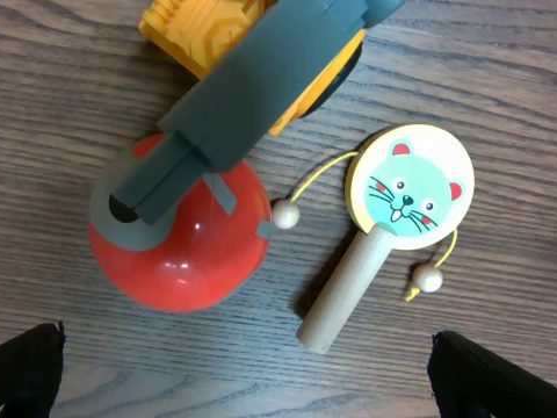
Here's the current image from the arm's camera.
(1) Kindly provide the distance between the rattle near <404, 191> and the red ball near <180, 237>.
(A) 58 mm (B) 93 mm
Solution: B
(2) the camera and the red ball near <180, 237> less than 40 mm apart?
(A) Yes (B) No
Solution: B
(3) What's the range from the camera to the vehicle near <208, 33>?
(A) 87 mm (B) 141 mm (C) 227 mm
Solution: A
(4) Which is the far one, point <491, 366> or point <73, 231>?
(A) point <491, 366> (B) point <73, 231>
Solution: B
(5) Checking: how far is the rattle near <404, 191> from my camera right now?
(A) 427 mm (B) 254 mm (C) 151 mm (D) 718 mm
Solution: C
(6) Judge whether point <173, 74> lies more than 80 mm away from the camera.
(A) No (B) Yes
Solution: B
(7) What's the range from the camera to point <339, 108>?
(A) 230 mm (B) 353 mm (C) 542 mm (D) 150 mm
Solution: D
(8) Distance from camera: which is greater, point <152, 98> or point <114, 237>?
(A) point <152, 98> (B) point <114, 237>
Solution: A
